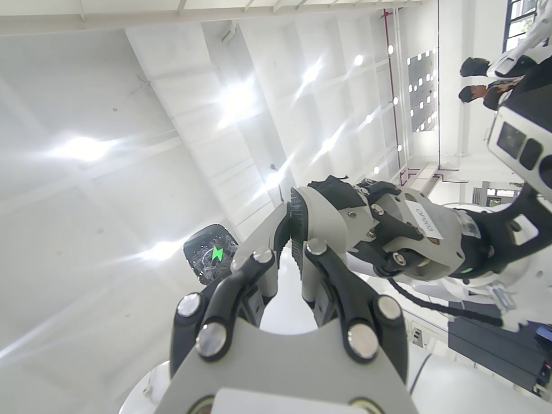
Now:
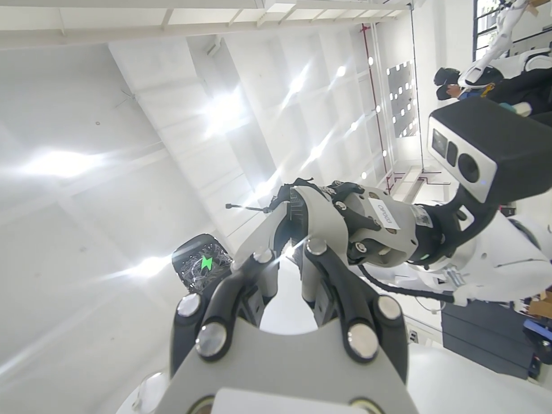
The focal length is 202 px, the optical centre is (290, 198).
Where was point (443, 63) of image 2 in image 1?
[470, 53]
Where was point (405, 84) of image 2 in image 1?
[426, 75]
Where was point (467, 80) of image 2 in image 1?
[497, 72]
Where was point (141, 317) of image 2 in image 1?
[153, 298]
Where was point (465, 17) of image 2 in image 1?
[498, 2]
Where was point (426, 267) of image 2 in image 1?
[466, 281]
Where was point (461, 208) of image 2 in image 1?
[517, 217]
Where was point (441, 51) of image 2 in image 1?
[467, 40]
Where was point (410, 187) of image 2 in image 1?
[424, 184]
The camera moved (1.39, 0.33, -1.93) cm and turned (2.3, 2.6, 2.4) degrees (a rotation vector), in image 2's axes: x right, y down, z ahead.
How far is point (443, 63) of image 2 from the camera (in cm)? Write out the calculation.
Same point in image 1: (470, 53)
Lens distortion: small
With the camera's turn undone = (470, 53) rotated by (-2.3, -2.6, -2.4) degrees = (444, 63)
Disparity in x = 444 − 443 = 1 px, too small to triangulate
Depth by eye ≈ 570.9 cm
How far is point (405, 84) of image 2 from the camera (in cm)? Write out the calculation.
Same point in image 1: (426, 75)
Lens distortion: small
With the camera's turn undone = (426, 75) rotated by (-2.3, -2.6, -2.4) degrees = (405, 84)
Disparity in x = 405 − 405 = 0 px, too small to triangulate
Depth by eye ≈ 665.8 cm
